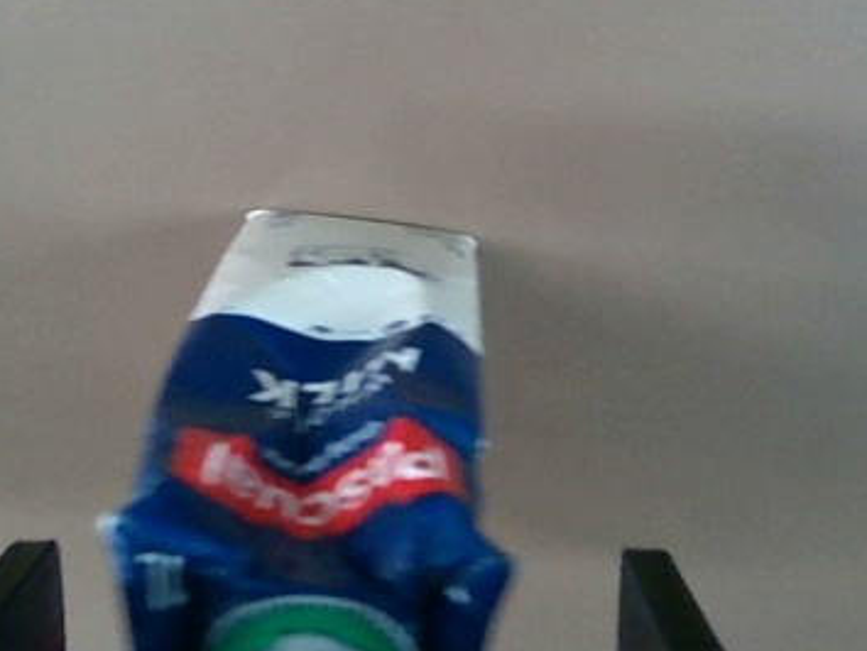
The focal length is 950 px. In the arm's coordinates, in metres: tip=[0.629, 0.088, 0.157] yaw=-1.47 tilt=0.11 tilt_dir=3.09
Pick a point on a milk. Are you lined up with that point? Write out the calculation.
Milk: pixel (322, 480)
Where the gripper would land: (350, 571)
Gap right in the image ≈ -0.004 m
Gap up in the image ≈ 0.019 m
Image right, in the arm's axes = (cos(yaw), sin(yaw)) = (cos(-1.47), sin(-1.47)) = (0.101, -0.995)
Image up, in the arm's axes = (-sin(yaw), cos(yaw)) = (0.995, 0.101)
Move = gap right · image right + gap up · image up = -0.004 · (0.101, -0.995) + 0.019 · (0.995, 0.101) = (0.019, 0.006) m
Target = tip + move = (0.629, 0.088) + (0.019, 0.006) = (0.648, 0.094) m
Length of the move = √(0.019² + 0.006²) = 0.01992 m
Lined up (within 0.02 m)? 0.01992 < 0.02, so yes
